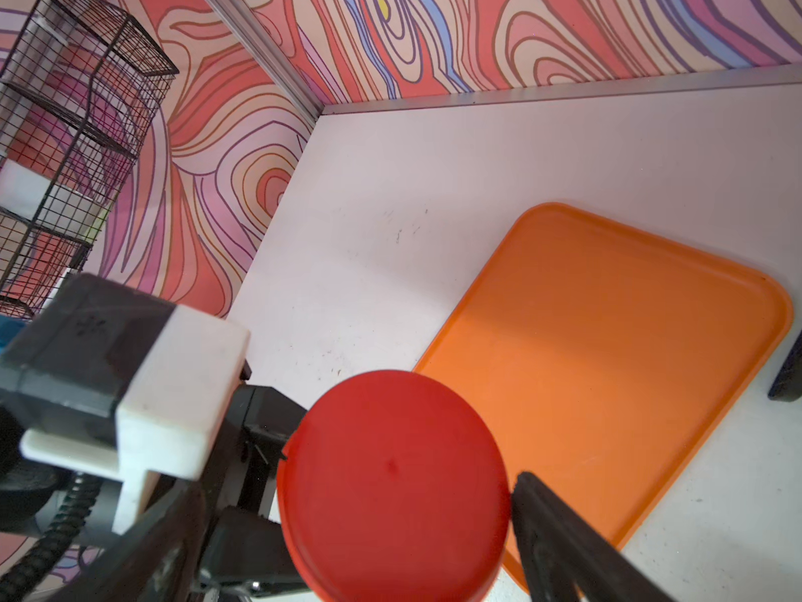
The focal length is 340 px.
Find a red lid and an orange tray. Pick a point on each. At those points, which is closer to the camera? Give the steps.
Red lid: pixel (395, 500), depth: about 8.8 cm
Orange tray: pixel (609, 335), depth: about 31.9 cm
Depths: 8.8 < 31.9
Closer: red lid
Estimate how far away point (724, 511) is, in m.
0.250
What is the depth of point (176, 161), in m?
0.602
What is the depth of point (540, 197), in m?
0.400
